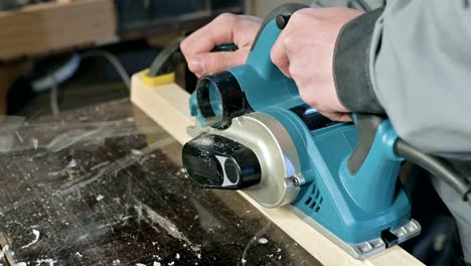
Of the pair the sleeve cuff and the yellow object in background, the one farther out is the yellow object in background.
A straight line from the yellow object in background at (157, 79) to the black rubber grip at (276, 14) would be 34 centimeters long.
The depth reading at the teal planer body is 98 centimeters.
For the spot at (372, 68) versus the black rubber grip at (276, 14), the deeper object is the black rubber grip at (276, 14).
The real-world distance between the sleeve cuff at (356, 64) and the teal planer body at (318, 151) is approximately 12 centimeters.
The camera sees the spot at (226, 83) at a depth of 104 centimeters.
